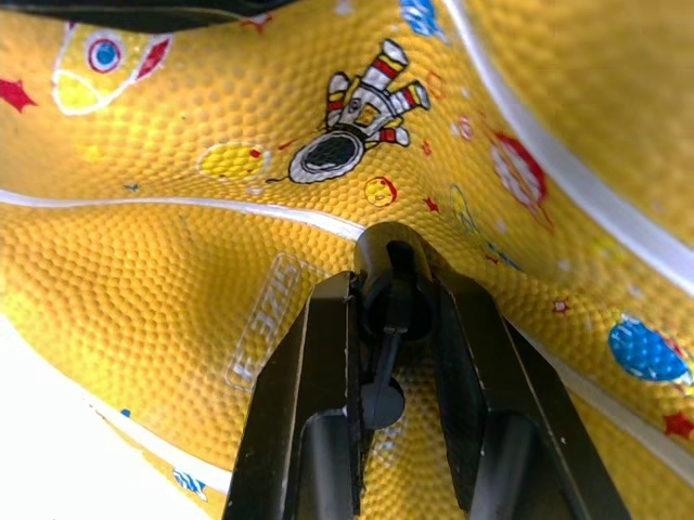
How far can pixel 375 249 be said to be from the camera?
0.091m

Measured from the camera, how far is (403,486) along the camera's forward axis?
0.295 ft

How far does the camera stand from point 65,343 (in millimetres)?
80

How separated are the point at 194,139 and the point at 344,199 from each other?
0.041m

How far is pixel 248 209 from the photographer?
95 millimetres

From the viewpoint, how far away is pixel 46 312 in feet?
0.260

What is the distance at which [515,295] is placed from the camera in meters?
0.090

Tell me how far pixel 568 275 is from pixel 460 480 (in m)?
0.038

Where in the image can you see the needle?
[389, 284]

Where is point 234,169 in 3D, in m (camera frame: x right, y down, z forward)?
(-0.020, -0.015, 0.076)

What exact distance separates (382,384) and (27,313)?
68 mm

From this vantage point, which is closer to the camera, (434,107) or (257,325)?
(434,107)

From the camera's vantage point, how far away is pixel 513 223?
0.069 m

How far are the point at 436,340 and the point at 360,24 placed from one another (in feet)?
0.189

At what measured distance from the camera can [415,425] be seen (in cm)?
9.4

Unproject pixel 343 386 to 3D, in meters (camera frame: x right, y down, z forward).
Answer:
(-0.001, 0.019, 0.062)
